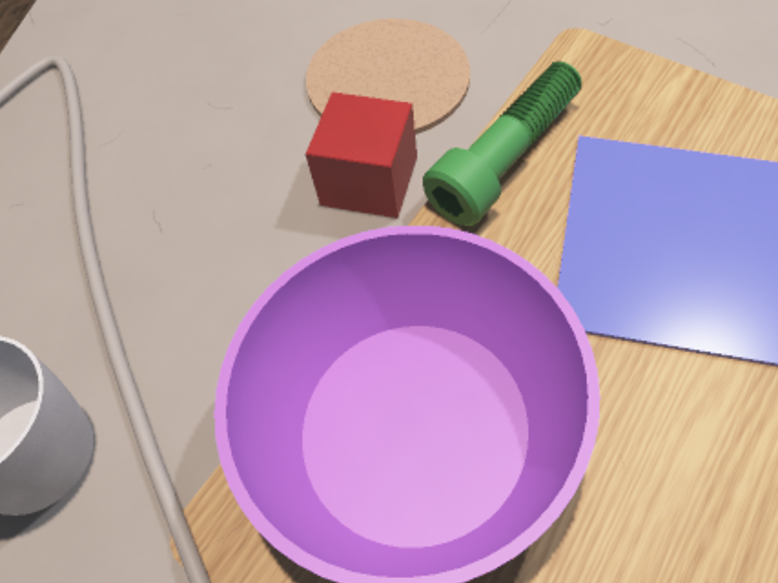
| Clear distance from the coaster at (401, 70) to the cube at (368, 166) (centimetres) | 0.7 |
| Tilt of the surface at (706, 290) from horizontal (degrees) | 0 |
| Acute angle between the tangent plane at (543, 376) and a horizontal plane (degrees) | 65 |
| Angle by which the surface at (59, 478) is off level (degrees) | 82 |
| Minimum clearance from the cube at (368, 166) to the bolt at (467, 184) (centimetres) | 1.0 |
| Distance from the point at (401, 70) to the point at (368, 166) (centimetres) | 9.6 |
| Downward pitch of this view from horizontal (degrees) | 60 |
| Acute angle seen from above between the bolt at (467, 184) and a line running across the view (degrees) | 50 |
